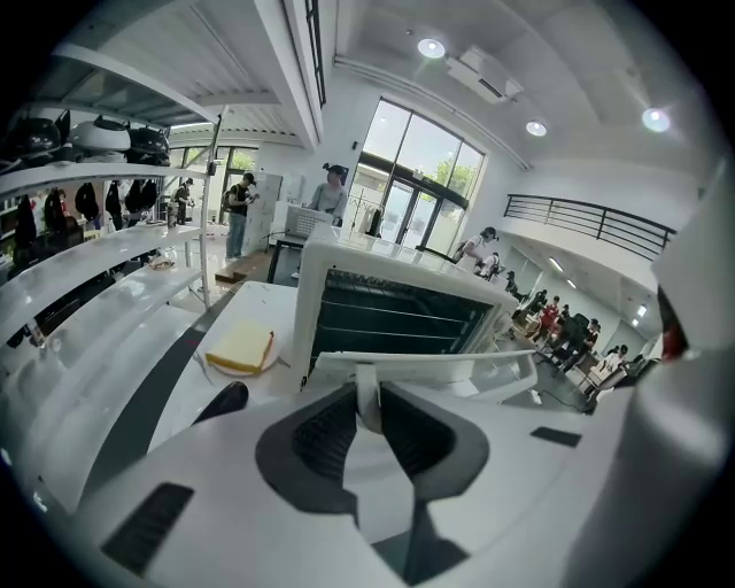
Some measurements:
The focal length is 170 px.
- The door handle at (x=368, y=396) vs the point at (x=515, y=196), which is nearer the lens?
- The door handle at (x=368, y=396)
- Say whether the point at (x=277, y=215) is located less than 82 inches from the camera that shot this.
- No
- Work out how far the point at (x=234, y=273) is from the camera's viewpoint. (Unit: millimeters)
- ~2323 millimeters
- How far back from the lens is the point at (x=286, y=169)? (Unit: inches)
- ~132.0 inches
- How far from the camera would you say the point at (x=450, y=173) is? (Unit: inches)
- ~157.1 inches
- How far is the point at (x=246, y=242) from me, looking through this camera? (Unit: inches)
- ~140.4 inches
